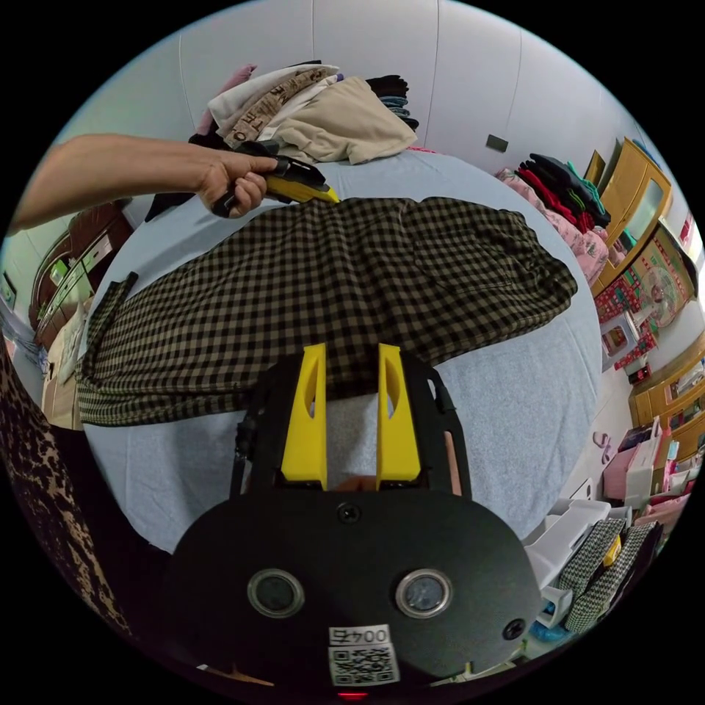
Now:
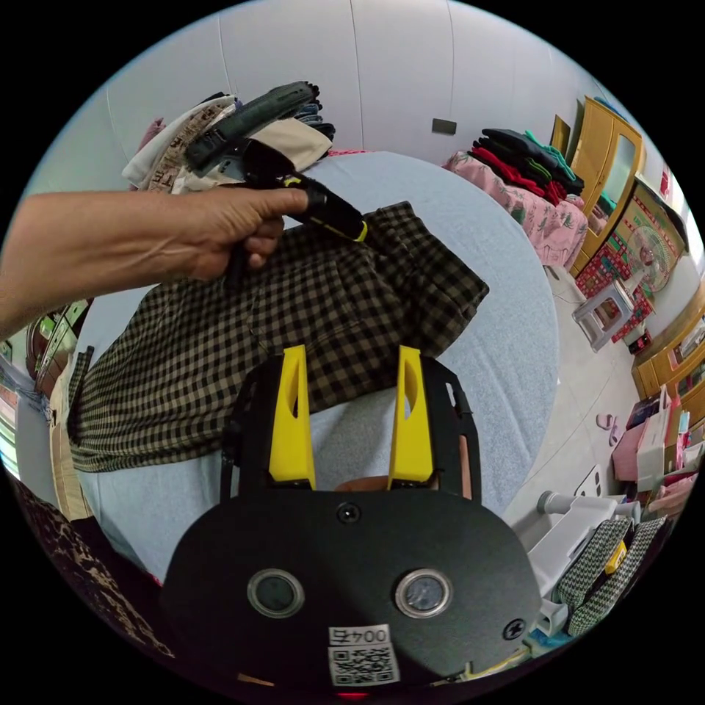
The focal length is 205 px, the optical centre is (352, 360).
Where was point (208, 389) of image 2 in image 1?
[399, 295]
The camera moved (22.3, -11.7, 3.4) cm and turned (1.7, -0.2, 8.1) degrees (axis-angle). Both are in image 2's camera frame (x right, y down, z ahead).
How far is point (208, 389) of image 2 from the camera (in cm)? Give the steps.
Match in image 1: (399, 295)
Lens distortion: too large to triangulate
Estimated depth ≈ 21.3 cm
